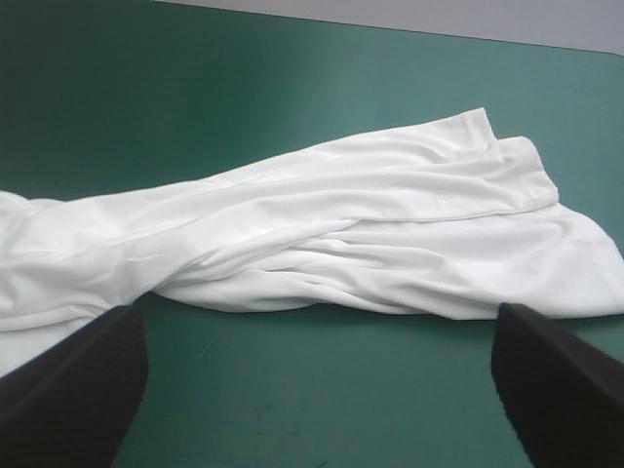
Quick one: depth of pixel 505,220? Around 39.2 cm.
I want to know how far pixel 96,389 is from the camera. Around 9.7 cm.
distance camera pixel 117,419 Around 10.7 cm.
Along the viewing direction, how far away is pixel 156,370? Around 30.1 cm.
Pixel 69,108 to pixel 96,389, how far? Around 45.0 cm.
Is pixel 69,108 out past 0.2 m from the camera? Yes.
